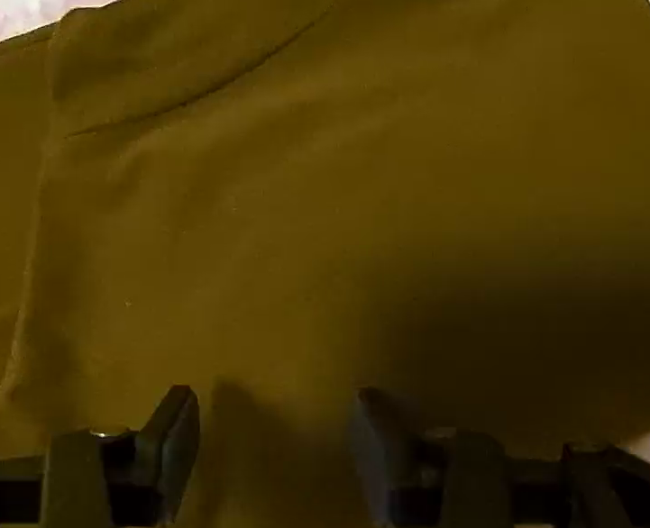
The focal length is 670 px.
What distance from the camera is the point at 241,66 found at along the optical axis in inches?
8.93

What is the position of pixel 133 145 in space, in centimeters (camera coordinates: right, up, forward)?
(-6.5, 4.0, 22.1)

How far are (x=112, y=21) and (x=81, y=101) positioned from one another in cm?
3.3

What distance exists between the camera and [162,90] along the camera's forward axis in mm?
230

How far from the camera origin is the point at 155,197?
212 millimetres

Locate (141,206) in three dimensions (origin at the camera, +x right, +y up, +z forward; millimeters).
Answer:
(-60, 18, 212)

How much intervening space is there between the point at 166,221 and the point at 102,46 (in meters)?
0.080

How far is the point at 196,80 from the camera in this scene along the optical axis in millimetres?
228

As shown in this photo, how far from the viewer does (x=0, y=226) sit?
24.0cm

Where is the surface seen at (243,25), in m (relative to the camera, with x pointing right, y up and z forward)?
(-0.028, 0.085, 0.228)

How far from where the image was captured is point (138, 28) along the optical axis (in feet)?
0.771

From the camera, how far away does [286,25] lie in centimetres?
22.7

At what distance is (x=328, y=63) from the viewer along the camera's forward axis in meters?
0.226

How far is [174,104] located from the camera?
0.748ft
